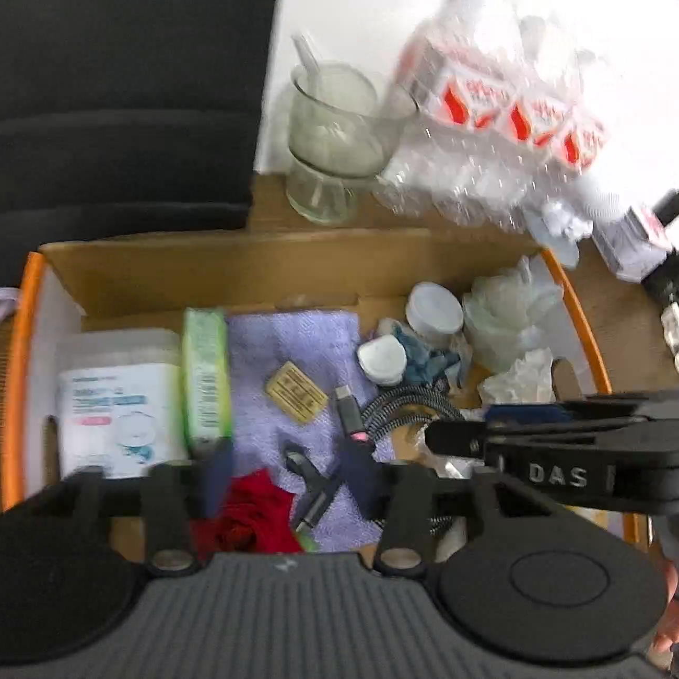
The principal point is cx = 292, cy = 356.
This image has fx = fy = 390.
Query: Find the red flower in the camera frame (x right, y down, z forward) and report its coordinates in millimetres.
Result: (-14, 77, 168)
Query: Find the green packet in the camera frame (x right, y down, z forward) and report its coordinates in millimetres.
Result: (-37, 12, 173)
